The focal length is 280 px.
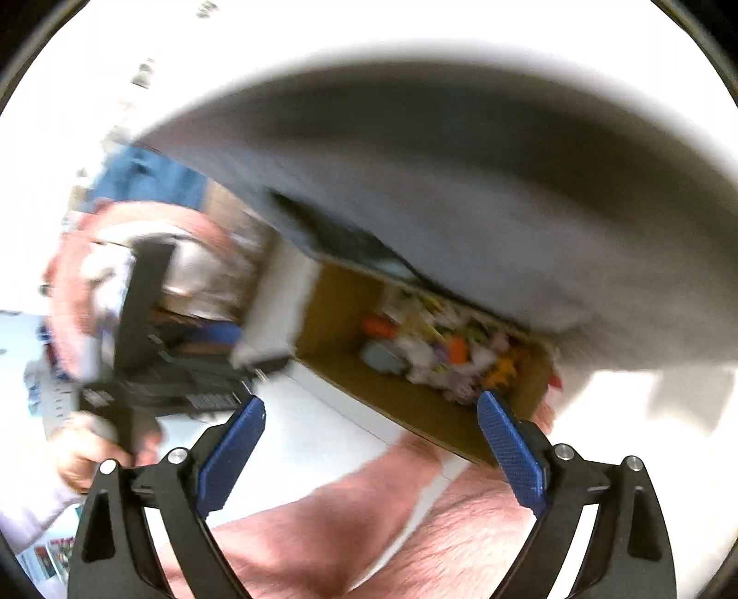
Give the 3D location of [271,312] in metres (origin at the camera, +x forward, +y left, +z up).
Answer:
(0.976, 0.357, 0.025)

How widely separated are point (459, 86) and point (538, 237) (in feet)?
0.314

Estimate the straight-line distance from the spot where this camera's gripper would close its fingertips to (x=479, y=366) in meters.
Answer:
0.421

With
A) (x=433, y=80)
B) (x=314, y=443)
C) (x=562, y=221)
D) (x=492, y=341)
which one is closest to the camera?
(x=433, y=80)

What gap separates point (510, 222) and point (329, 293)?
1.093ft

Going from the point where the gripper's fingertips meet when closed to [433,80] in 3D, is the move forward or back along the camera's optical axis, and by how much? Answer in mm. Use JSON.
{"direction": "back", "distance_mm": 60}

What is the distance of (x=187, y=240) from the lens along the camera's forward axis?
0.596 meters

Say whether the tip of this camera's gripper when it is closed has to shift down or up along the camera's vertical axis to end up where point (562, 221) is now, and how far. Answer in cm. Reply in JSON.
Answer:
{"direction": "up", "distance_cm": 8.3}

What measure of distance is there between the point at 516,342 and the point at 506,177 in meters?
0.444

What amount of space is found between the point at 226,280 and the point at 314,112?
2.516ft

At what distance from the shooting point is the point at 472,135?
0.291 ft

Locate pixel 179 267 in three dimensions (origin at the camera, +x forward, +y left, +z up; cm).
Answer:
(59.9, 49.1, 13.1)

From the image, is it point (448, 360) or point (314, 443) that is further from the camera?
point (314, 443)

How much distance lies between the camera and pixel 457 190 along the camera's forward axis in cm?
13.4

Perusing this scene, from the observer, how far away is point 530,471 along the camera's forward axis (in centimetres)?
6.9

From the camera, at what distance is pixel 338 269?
43.9 cm

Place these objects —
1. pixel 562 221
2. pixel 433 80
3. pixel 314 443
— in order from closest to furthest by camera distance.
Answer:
pixel 433 80 < pixel 562 221 < pixel 314 443

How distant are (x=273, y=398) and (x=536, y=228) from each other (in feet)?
3.106

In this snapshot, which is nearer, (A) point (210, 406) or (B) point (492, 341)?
(A) point (210, 406)

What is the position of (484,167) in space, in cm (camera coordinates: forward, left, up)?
(10.5, -4.9, 6.6)

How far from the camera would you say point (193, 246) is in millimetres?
612

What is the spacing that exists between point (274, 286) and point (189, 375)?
90.8 cm

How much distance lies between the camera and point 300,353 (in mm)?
423

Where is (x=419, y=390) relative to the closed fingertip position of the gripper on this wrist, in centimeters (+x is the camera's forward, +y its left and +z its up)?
(39.9, -9.1, -10.0)

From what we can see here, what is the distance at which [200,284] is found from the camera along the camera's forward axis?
68.4 centimetres

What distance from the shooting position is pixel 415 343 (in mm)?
547

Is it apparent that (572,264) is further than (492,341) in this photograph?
No
